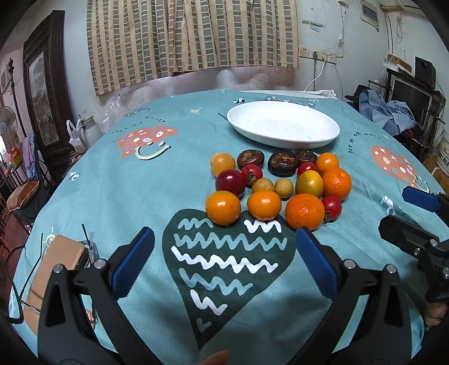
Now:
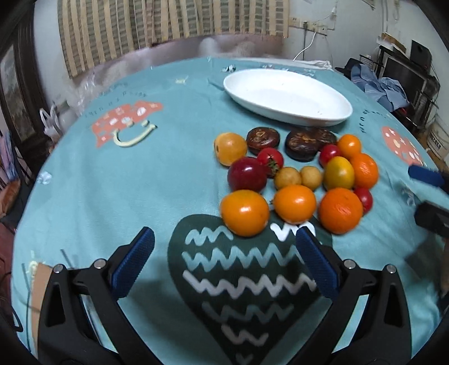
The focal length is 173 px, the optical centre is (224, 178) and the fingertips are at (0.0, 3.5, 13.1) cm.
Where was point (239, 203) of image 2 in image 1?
[217, 199]
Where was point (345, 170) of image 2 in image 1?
[312, 180]
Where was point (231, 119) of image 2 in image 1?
[231, 143]
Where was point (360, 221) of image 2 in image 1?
[327, 224]
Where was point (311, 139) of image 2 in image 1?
[290, 158]
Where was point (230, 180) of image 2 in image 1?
[217, 186]
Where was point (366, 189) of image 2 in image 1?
[336, 197]
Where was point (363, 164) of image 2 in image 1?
[334, 176]
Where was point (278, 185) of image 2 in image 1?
[253, 191]
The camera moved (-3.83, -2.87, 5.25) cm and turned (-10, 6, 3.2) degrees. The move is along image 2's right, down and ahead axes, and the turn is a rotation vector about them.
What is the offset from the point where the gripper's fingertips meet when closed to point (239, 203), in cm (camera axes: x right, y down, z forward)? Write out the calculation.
In image 1: (217, 199)
Lens distortion: small
Corrected for the turn = (217, 199) rotated by (10, -6, -3.2) degrees = (199, 170)
Disparity in x = 199 - 239 = -40 px
Pixels from centre = 199 - 224 = -25 px
Depth = (focal length * move right - pixels from centre * move ahead) / disparity = (173 * (-3.83) - (-25) * 5.25) / (-40) = (-662.59 - (-131.25)) / (-40) = -531.34 / (-40) = 13.3 cm
Right of the camera = (x - centre x) * depth / focal length = (239 - 224) * 13.3 / 173 = 1.2 cm
Down from the camera = (y - centre y) * depth / focal length = (203 - 178) * 13.3 / 173 = 1.9 cm
Offset = (right, down, depth) - fingertips = (1.2, 1.9, 13.3) - (0.0, 3.5, 13.1) = (1.2, -1.6, 0.2) cm
Between the fingers? maybe
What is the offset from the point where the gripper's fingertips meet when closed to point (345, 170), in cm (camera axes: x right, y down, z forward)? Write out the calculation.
In image 1: (312, 180)
Lens distortion: too large to triangulate
Depth by eye ≈ 14.6 cm
Right of the camera ≈ 12.4 cm
Down from the camera ≈ -0.8 cm
Offset = (right, down, depth) - fingertips = (12.4, -0.8, 14.6) - (0.0, 3.5, 13.1) = (12.4, -4.3, 1.5) cm
Between the fingers? no
